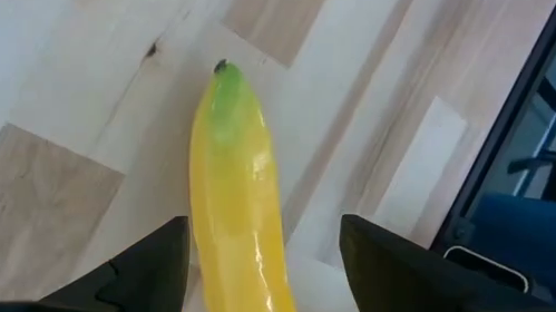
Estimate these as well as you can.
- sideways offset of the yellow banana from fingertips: Left: 0.008 metres
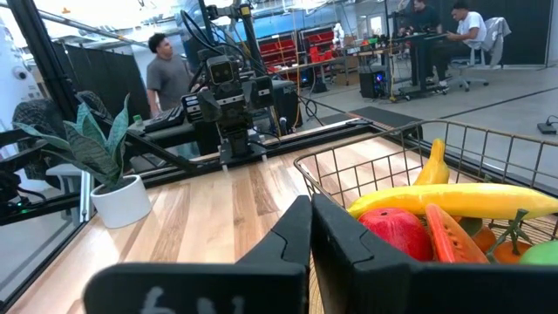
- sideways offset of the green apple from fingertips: Right: 0.190 metres
